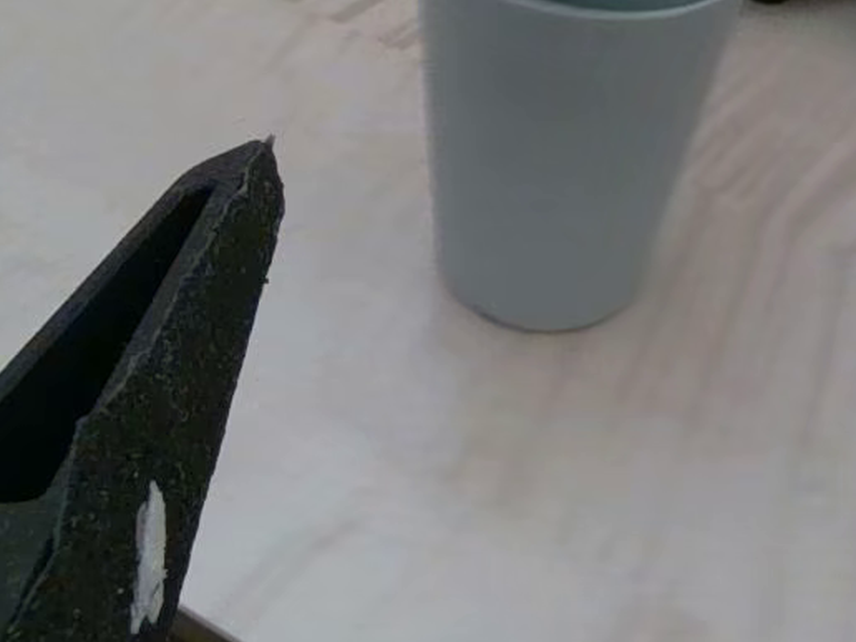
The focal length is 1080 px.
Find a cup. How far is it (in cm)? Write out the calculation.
Location: (569, 77)
Opposite edges: (423, 81), (712, 81)
Size in the image = 712 - 423 = 289 px
Actual size ≈ 6.8 cm
Distance = focal length * actual size / size in the image = 1080 * 6.8 / 289 = 25.4 cm
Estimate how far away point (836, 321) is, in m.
0.32
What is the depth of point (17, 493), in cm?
8.6
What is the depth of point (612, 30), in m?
0.22
